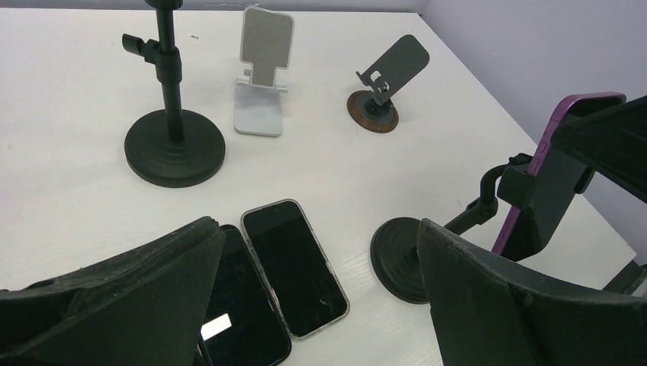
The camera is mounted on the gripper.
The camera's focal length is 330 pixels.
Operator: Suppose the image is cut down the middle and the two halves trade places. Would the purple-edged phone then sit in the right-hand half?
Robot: no
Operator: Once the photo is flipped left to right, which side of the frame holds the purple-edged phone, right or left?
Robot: left
